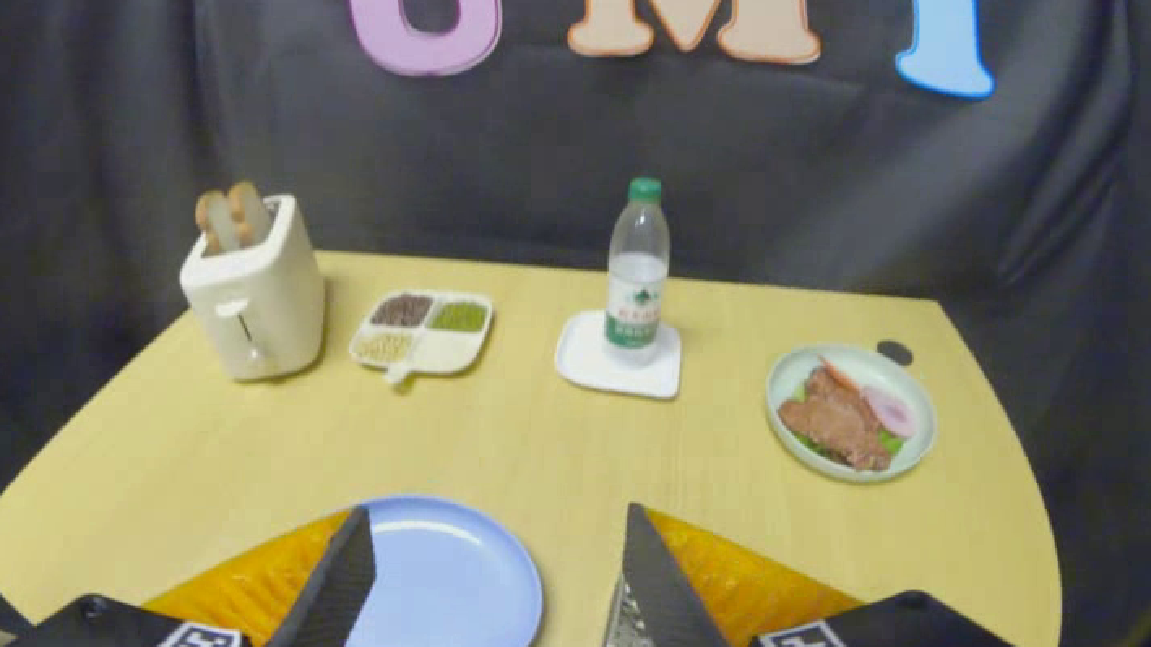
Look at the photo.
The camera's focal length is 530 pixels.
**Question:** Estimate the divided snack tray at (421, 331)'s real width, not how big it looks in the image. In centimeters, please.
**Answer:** 16.2 centimeters

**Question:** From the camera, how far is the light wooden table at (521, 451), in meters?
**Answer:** 0.488 meters

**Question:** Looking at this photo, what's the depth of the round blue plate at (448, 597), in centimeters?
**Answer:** 34.8 centimeters

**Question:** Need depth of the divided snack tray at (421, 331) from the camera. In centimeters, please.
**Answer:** 63.1 centimeters

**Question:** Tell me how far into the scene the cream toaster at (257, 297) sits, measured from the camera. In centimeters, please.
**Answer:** 52.0 centimeters

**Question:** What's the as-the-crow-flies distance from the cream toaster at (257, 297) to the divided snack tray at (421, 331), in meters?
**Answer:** 0.201 meters

